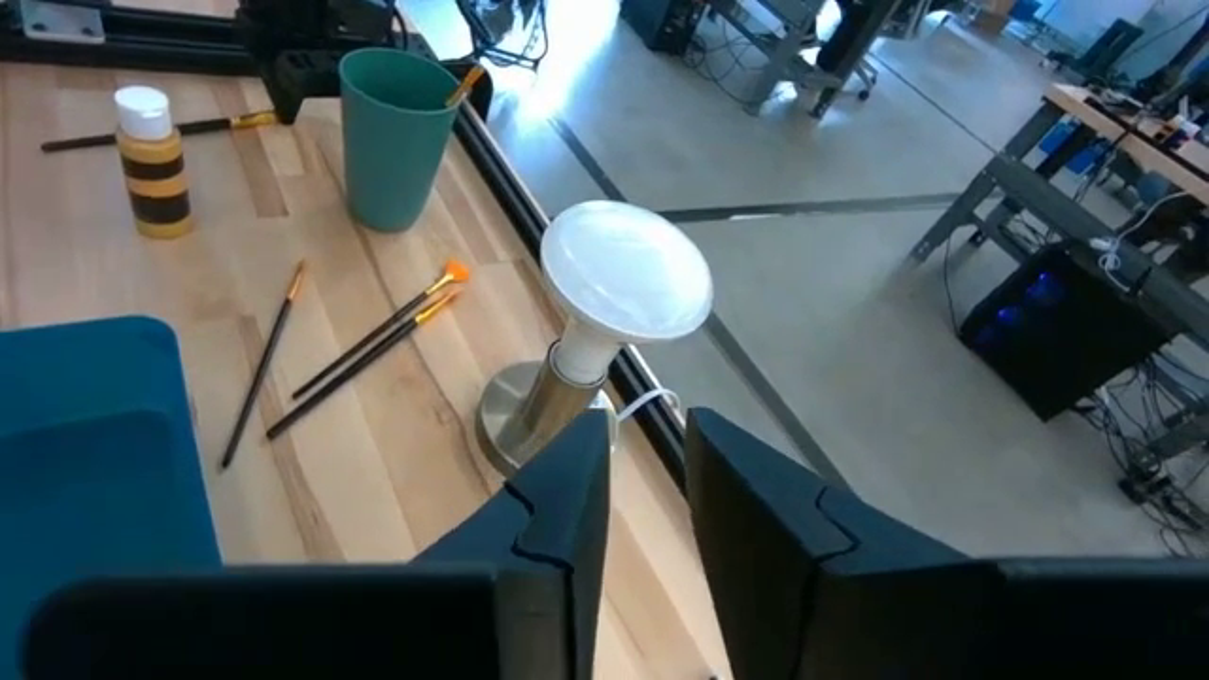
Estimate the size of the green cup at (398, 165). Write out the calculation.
True size ≈ 13.8 cm
Edges: (398, 50), (398, 231)
Size in pixels = 231 - 50 = 181 px
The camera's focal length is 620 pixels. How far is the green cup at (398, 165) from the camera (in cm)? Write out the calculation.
Depth = focal length · true size / size in pixels = 620 · 13.8 / 181 = 47.3 cm
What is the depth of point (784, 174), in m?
2.925
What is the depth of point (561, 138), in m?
2.457
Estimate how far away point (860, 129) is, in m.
3.685
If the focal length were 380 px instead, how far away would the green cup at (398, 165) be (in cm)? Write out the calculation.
Depth = focal length · true size / size in pixels = 380 · 13.8 / 181 = 29.0 cm
